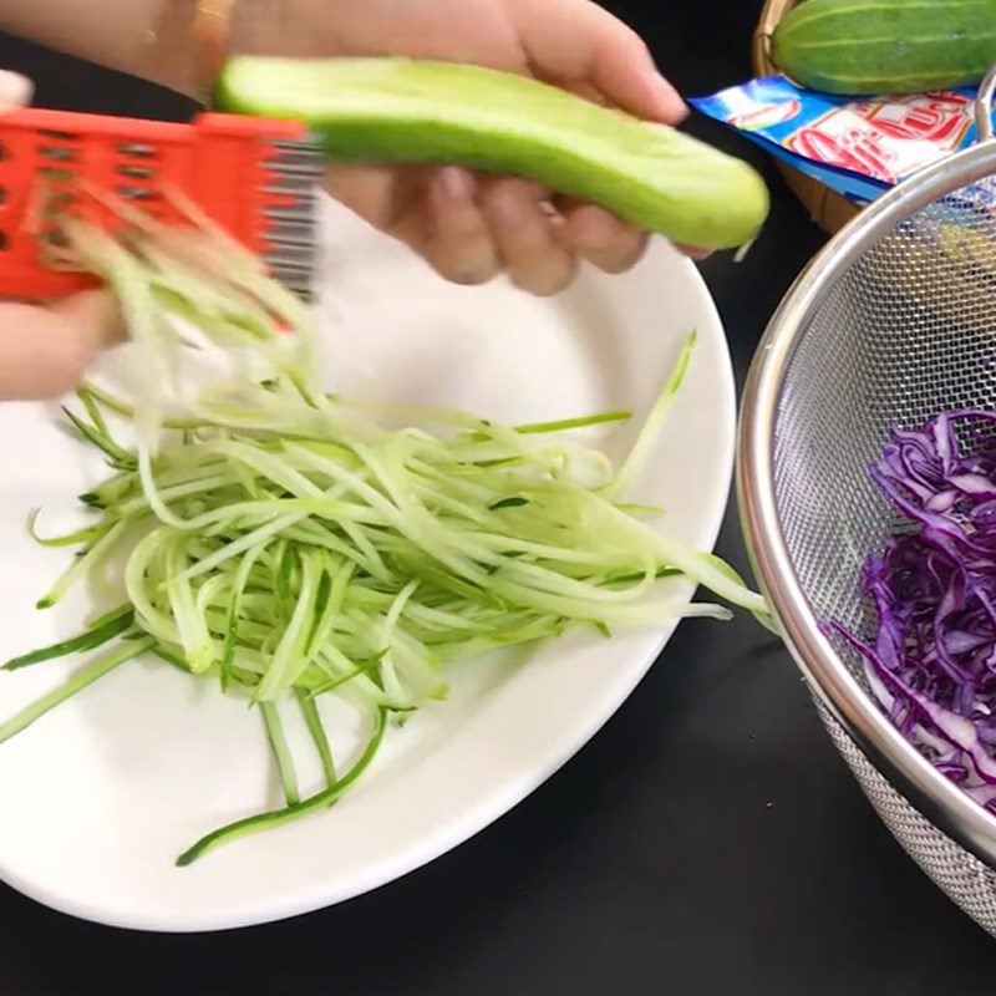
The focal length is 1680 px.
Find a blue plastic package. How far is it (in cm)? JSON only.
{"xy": [847, 131], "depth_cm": 61.9}
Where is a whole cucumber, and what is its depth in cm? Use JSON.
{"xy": [508, 138], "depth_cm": 49.5}
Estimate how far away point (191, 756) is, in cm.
51.0
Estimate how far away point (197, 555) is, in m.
0.540
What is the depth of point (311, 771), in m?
0.506
